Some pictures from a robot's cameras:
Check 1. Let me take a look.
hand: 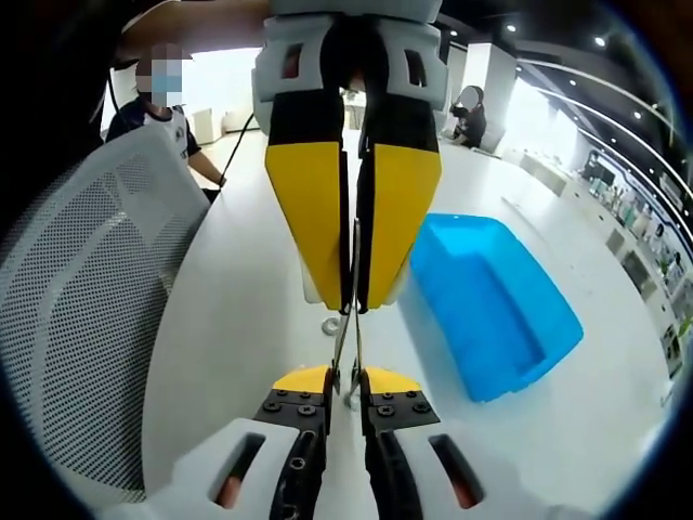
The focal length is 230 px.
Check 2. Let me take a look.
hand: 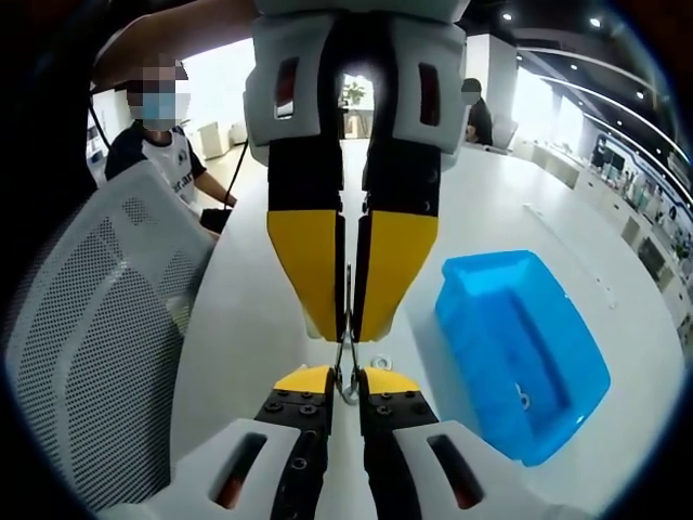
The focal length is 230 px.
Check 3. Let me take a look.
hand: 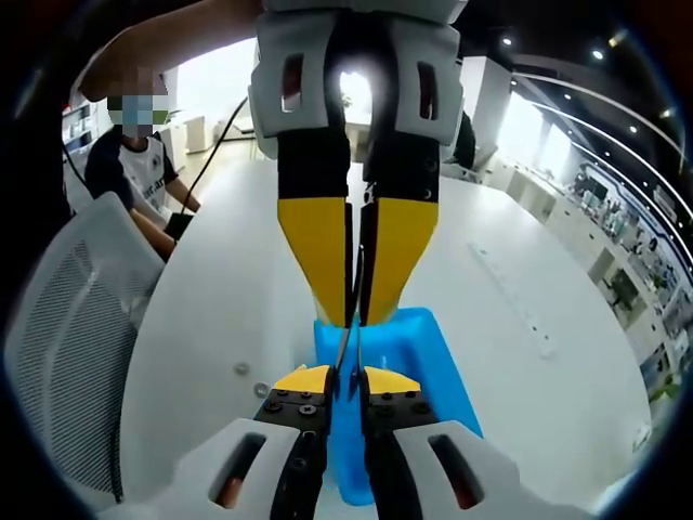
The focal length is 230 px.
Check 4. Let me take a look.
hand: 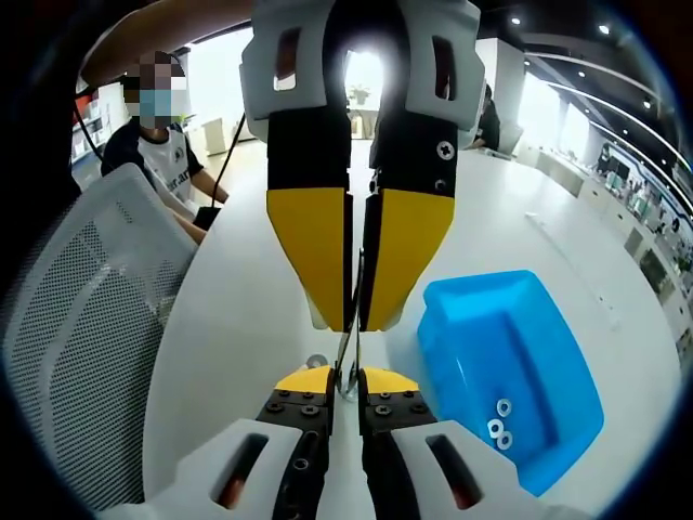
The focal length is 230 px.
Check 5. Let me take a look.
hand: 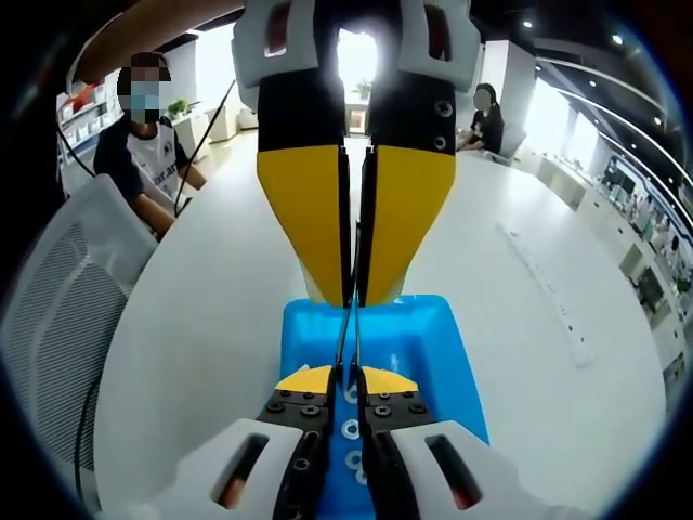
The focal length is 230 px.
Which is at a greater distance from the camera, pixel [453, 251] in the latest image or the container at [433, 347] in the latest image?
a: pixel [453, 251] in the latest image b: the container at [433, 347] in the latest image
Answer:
a
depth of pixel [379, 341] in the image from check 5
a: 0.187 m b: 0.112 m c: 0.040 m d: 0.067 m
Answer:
a
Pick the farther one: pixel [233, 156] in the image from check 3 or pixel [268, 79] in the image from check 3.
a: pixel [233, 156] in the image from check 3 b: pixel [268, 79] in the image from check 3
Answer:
a
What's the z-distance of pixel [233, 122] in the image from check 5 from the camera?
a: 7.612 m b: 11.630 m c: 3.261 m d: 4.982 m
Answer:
c
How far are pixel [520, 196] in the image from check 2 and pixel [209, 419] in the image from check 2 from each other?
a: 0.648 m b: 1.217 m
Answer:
a
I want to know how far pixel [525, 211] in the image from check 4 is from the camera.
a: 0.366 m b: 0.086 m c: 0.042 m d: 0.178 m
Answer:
a
